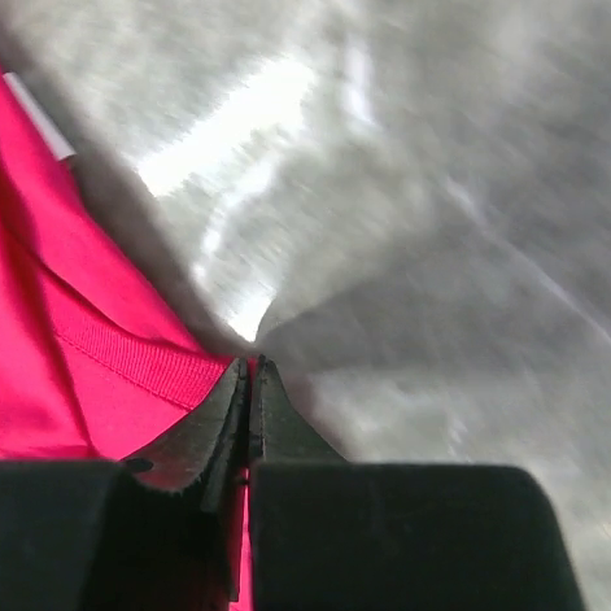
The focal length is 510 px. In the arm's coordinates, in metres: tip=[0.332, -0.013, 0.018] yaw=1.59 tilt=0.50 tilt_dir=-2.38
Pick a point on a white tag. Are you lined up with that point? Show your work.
White tag: at (57, 143)
Where the gripper would land: (263, 356)
Error right in the image: about -0.058 m
Error up in the image: about 0.061 m
Image right, in the arm's axes = (cos(yaw), sin(yaw)) = (cos(1.59), sin(1.59)) = (-0.019, 1.000)
Image up, in the arm's axes = (-sin(yaw), cos(yaw)) = (-1.000, -0.019)
Move = error right * image right + error up * image up = -0.058 * (-0.019, 1.000) + 0.061 * (-1.000, -0.019) = (-0.060, -0.059) m
Goal = tip + move = (0.332, -0.013) + (-0.060, -0.059) = (0.272, -0.072) m
Length of the move = sqrt((-0.060)^2 + (-0.059)^2) = 0.084 m
Lined up (within 0.02 m)? 0.084 >= 0.02, so no
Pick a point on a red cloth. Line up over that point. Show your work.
Red cloth: at (5, 336)
Where the gripper would land: (263, 356)
Error right in the image: about -0.089 m
Error up in the image: about -0.003 m
Image right, in the arm's axes = (cos(yaw), sin(yaw)) = (cos(1.59), sin(1.59)) = (-0.019, 1.000)
Image up, in the arm's axes = (-sin(yaw), cos(yaw)) = (-1.000, -0.019)
Move = error right * image right + error up * image up = -0.089 * (-0.019, 1.000) + (-0.003) * (-1.000, -0.019) = (0.005, -0.089) m
Goal = tip + move = (0.332, -0.013) + (0.005, -0.089) = (0.337, -0.102) m
Length of the move = sqrt(0.005^2 + (-0.089)^2) = 0.089 m
Lined up to begin with (within 0.02 m)? 0.089 >= 0.02, so no
